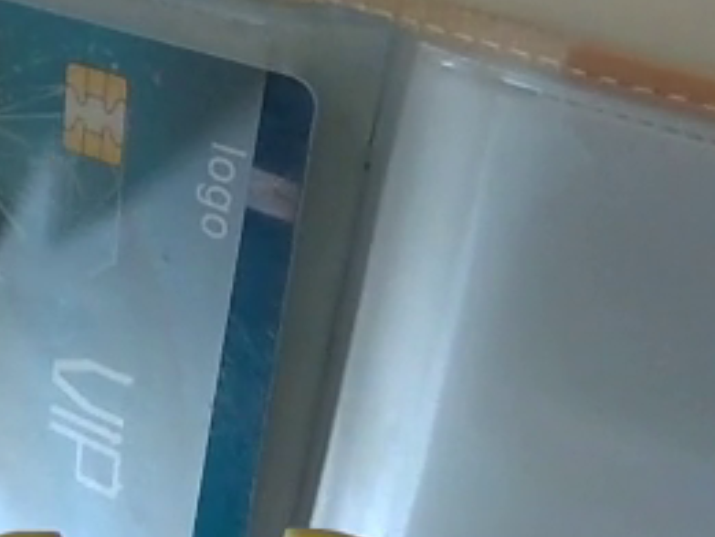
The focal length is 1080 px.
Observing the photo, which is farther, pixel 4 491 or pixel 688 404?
pixel 4 491

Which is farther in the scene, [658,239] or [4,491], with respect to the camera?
[4,491]

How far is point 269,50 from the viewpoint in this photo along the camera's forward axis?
0.11 metres

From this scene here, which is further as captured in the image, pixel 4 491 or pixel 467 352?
pixel 4 491

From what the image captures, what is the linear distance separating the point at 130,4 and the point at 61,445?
6.2 cm

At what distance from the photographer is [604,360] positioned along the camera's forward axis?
0.403 feet

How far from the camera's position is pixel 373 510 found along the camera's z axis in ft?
0.43

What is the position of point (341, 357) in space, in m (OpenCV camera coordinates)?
(-0.002, 0.010, 0.127)

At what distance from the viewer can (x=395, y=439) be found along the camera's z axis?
0.418ft

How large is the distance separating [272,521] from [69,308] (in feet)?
0.12

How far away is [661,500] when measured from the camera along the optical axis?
0.13m

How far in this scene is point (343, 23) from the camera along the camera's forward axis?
11.4 cm

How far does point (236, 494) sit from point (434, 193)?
0.153 feet

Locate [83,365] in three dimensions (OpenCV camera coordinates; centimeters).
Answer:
(-3.5, 1.3, 13.6)

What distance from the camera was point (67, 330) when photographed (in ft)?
0.44

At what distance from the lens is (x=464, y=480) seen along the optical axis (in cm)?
13.3

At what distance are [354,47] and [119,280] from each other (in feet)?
0.13

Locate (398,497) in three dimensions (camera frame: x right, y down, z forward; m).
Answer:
(0.004, 0.026, 0.130)

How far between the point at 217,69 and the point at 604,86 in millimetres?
39

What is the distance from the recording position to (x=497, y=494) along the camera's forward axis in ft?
0.44
